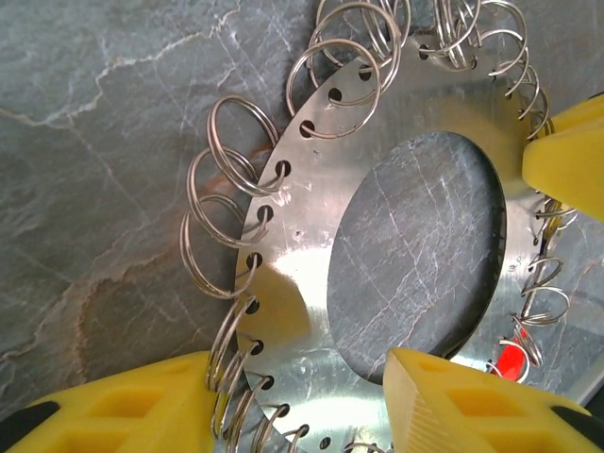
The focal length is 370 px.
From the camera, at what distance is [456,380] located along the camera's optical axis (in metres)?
0.072

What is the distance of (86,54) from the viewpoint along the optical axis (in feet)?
0.220

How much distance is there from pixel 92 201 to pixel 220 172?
1.06 inches

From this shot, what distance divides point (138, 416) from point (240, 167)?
5.6 cm

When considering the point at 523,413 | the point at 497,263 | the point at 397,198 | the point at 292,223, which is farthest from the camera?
the point at 497,263

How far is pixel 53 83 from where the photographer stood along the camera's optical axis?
0.065 metres

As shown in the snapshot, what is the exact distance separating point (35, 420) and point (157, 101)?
61mm

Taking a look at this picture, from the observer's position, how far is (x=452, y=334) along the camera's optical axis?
0.489 ft

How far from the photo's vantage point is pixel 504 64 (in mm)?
137

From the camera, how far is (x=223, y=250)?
0.089 meters

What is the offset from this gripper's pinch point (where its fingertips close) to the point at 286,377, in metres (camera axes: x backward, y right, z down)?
(-0.011, -0.004, 0.008)

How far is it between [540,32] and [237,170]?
0.143 metres

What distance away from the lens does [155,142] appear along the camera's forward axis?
76 mm

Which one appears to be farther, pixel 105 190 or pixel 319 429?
pixel 319 429

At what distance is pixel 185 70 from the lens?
0.077m

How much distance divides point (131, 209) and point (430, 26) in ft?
0.336

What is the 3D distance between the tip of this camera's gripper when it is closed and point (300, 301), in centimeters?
1.7

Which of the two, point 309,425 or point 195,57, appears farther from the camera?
point 309,425

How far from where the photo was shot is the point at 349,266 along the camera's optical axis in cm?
11.2

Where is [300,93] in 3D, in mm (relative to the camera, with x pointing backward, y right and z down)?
(-93, 1, -34)

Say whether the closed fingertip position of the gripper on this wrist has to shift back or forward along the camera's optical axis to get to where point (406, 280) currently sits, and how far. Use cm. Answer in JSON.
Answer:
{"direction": "forward", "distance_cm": 3.4}

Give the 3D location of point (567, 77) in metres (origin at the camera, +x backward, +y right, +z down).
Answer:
(-0.166, 0.122, -0.068)

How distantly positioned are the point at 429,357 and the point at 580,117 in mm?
121

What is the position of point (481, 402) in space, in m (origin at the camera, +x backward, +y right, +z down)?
(-0.072, 0.036, 0.034)

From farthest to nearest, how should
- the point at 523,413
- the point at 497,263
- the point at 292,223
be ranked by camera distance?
the point at 497,263 → the point at 292,223 → the point at 523,413

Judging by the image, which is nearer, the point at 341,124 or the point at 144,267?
the point at 144,267

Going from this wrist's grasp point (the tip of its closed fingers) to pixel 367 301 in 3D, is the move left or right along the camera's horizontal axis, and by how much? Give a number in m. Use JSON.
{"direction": "right", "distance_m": 0.021}
